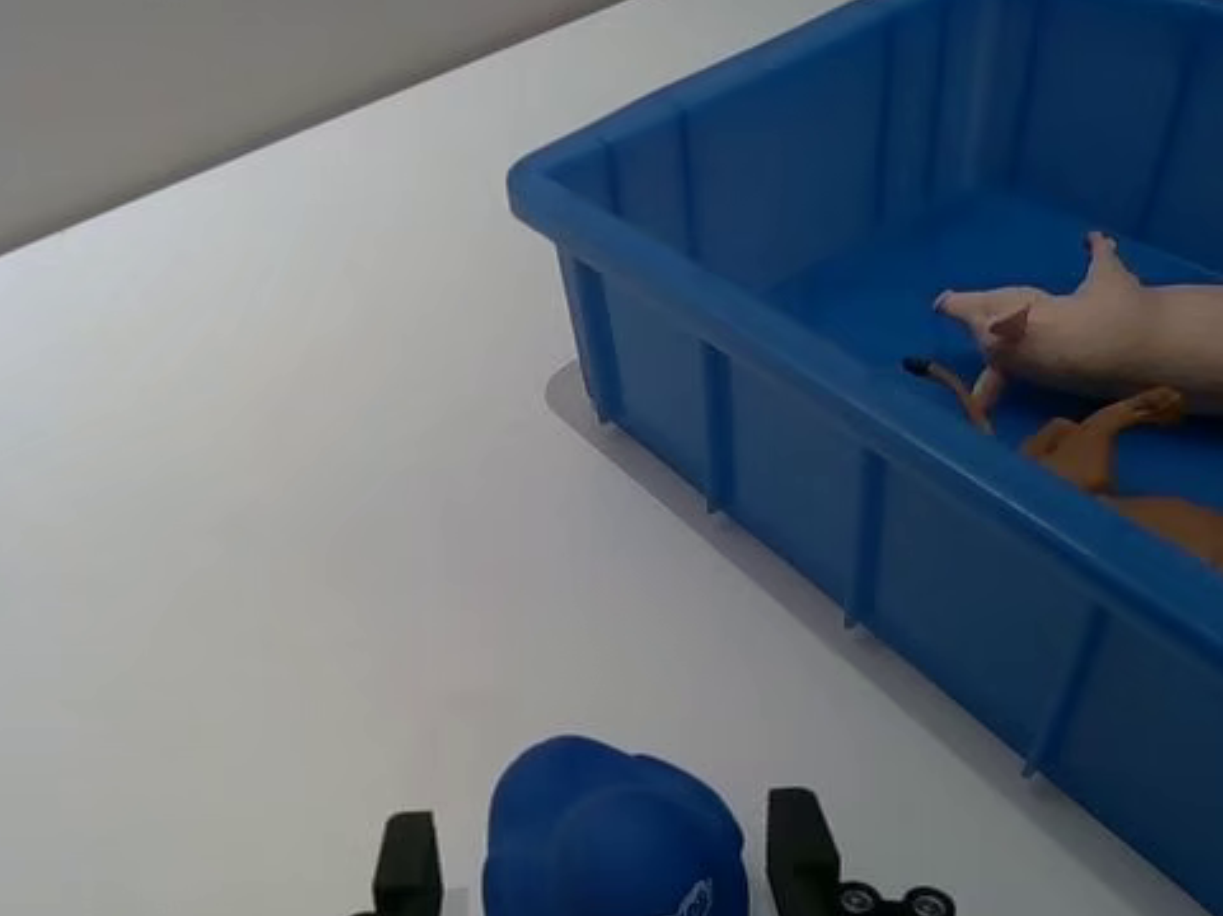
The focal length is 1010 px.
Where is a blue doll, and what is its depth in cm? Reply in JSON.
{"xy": [616, 891], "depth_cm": 14.3}
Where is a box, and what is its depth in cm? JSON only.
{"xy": [781, 187], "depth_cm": 28.1}
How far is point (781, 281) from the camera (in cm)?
30.1
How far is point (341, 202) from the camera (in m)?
0.373
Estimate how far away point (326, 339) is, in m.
0.312
